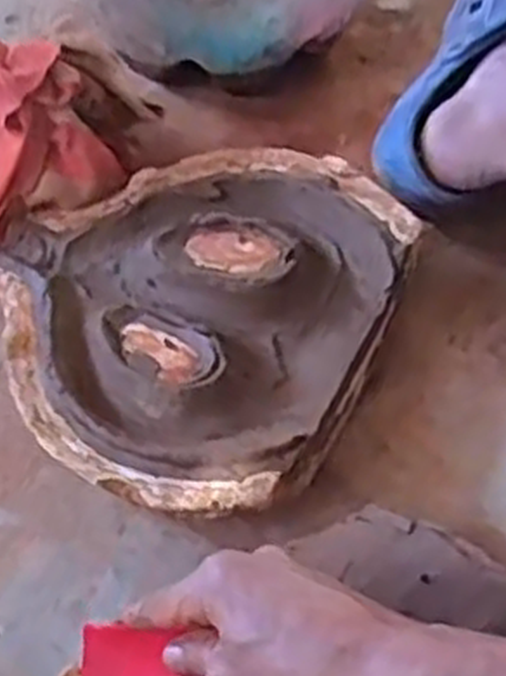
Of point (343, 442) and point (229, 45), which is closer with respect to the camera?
point (343, 442)

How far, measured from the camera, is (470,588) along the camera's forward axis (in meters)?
0.49

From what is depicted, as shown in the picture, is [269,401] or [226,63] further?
[226,63]

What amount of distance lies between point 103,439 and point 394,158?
0.954 ft

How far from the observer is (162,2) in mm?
759

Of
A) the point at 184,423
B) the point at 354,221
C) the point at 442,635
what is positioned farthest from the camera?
the point at 354,221

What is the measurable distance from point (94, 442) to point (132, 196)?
7.90 inches

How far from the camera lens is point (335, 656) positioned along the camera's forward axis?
38.9 centimetres

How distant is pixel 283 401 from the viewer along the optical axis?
595mm

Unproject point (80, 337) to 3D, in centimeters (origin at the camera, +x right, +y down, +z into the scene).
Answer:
(-10.8, 0.0, 62.1)

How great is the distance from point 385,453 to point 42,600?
23.1 centimetres

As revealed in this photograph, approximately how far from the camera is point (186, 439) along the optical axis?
581 millimetres

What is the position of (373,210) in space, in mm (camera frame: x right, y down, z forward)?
(76, -80, 671)

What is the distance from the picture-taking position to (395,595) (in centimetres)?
50.5

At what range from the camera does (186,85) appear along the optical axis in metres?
0.84

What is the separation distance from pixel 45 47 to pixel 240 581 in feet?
1.35

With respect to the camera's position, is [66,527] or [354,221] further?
[354,221]

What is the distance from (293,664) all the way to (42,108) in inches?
16.67

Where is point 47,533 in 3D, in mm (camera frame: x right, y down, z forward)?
(-125, 118, 590)

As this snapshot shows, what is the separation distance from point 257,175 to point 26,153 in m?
0.15

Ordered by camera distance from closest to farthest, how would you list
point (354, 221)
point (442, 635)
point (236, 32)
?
point (442, 635)
point (354, 221)
point (236, 32)

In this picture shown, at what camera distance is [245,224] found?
26.05 inches

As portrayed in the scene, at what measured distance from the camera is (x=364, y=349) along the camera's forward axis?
635 millimetres
